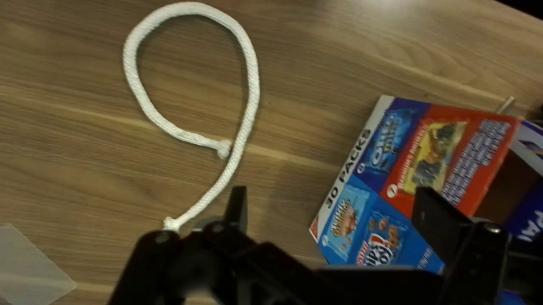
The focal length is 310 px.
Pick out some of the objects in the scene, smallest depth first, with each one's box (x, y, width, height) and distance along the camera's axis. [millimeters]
- white rope: [123, 2, 137, 229]; 371 mm
- blue snack box: [310, 96, 133, 177]; 390 mm
- translucent plastic sheet: [0, 224, 77, 81]; 460 mm

